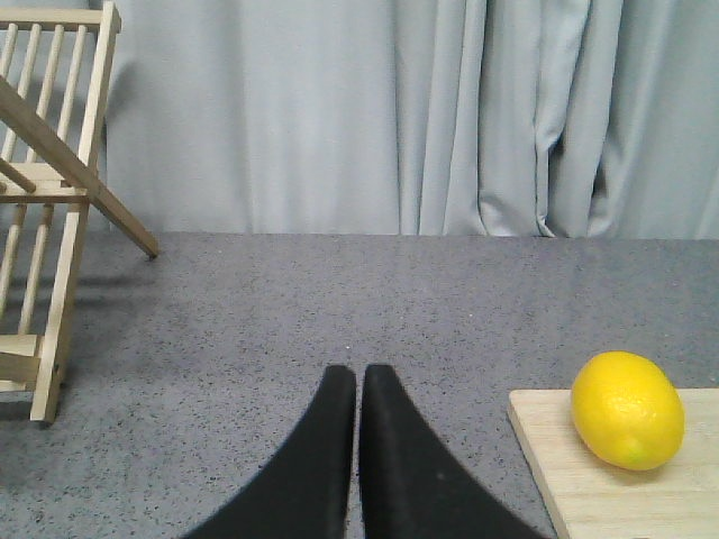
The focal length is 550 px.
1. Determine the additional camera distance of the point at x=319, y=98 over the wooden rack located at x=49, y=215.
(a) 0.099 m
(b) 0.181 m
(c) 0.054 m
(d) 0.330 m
b
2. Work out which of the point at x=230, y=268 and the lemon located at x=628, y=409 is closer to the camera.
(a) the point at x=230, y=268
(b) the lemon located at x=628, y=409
b
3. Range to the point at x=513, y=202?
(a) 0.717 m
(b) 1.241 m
a
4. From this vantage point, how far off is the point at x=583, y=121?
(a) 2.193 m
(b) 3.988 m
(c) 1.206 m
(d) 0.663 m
d
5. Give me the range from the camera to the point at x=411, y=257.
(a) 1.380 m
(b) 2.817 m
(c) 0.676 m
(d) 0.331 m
c
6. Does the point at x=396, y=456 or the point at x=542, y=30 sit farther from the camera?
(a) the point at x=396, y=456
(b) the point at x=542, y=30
b
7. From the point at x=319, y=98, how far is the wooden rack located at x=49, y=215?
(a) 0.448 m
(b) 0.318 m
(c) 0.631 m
b
